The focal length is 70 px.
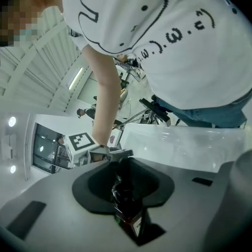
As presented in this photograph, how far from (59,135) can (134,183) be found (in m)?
5.110

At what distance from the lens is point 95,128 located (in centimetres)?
23.7

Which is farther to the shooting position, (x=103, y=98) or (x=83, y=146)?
(x=103, y=98)

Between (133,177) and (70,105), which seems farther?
(70,105)

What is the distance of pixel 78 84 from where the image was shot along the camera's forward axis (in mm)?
3463

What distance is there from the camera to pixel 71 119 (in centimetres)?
345.6

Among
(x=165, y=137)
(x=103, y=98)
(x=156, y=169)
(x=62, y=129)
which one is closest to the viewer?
(x=156, y=169)

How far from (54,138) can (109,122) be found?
5.123m

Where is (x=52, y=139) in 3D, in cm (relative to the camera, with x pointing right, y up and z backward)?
(-426.8, -87.4, -317.4)

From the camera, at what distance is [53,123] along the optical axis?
2981 mm

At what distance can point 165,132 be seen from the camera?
11.48 inches

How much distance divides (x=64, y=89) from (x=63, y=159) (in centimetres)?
397.2

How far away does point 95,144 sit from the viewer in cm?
16.8

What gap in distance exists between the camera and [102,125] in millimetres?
235

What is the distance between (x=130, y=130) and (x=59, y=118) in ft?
14.720

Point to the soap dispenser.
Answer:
(132, 218)

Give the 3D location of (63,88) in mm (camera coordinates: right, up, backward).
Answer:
(-2496, 1525, -2164)

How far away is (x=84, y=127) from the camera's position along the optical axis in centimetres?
378.6
